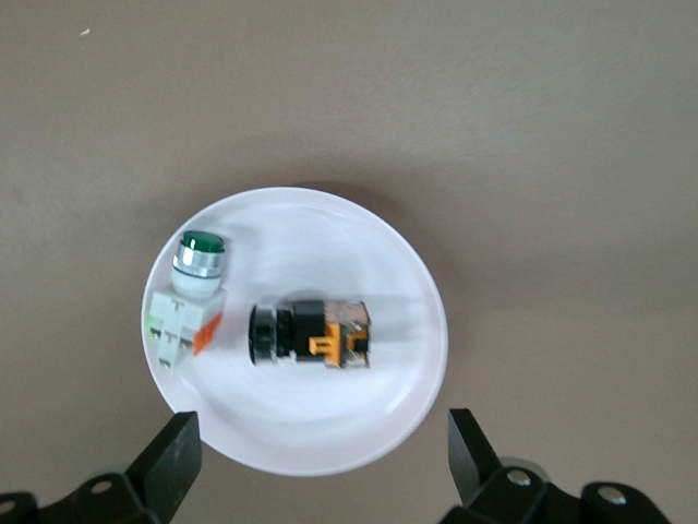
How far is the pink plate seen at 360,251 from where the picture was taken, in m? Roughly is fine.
Around 0.25 m.
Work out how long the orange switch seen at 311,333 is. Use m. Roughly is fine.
Around 0.07 m.
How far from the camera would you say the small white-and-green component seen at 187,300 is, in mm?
Around 236 mm.
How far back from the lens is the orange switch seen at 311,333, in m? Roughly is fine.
Around 0.23 m.
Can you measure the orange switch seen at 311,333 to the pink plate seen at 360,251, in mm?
Around 57 mm.
